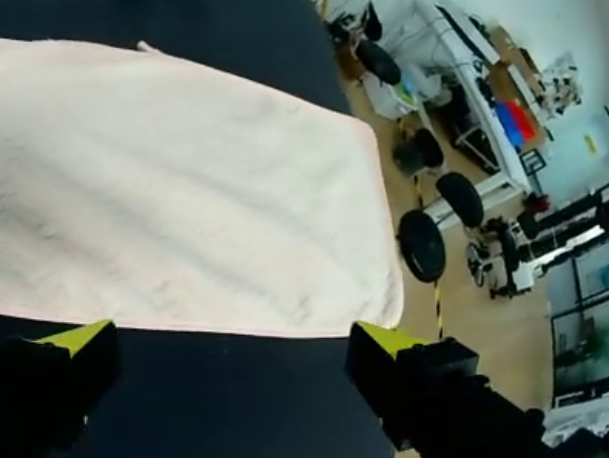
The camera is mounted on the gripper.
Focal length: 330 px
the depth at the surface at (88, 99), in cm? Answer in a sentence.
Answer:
The range from the camera to the surface at (88, 99) is 28 centimeters.
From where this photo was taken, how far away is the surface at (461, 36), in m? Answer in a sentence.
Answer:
In this image, the depth of the surface at (461, 36) is roughly 1.65 meters.
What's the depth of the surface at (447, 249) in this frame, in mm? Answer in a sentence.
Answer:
The surface at (447, 249) appears at a camera distance of 2086 millimeters.
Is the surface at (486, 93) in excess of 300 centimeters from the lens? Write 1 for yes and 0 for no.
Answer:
0
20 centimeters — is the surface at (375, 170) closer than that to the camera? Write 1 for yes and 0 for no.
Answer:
0
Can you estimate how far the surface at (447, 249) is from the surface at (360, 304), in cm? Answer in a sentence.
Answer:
The distance separating the surface at (360, 304) and the surface at (447, 249) is roughly 193 centimeters.
